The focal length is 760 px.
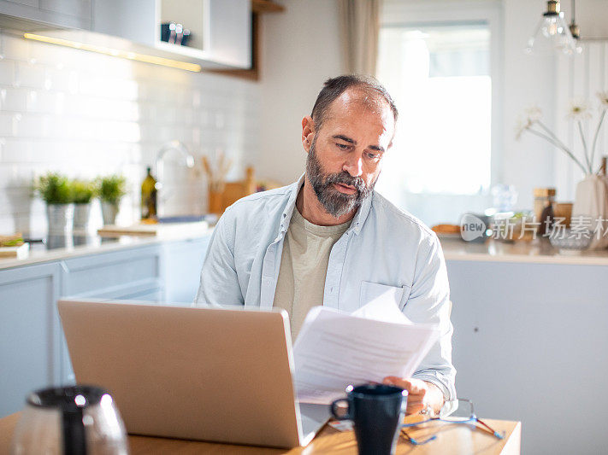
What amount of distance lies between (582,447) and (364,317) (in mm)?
2219

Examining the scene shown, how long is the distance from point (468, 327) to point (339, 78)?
1.55m

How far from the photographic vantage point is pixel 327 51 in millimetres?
5706

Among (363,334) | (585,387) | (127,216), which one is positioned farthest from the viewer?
(127,216)

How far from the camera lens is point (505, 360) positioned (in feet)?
9.84

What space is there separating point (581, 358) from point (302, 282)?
5.24 feet

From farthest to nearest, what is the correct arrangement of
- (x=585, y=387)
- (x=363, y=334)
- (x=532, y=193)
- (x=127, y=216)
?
(x=532, y=193) → (x=127, y=216) → (x=585, y=387) → (x=363, y=334)

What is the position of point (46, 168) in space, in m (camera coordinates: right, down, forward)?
(-1.23, -0.28, 3.63)

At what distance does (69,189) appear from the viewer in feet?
11.6

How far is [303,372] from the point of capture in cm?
122

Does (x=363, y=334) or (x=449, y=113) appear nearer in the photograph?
(x=363, y=334)

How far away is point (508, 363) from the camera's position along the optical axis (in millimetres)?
3000

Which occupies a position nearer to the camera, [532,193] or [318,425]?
[318,425]

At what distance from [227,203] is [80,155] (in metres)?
1.36

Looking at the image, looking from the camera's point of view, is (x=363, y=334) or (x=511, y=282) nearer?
(x=363, y=334)

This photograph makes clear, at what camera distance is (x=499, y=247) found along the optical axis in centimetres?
320

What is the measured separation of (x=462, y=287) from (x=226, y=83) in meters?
2.93

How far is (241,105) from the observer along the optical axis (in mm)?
5627

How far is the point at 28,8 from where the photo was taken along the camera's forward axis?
2.96 m

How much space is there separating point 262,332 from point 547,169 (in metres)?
4.52

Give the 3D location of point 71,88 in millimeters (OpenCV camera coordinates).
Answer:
(-1160, -695, 3789)

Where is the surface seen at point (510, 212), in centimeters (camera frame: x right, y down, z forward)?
(95, -7, 348)

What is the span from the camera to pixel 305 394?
131 centimetres
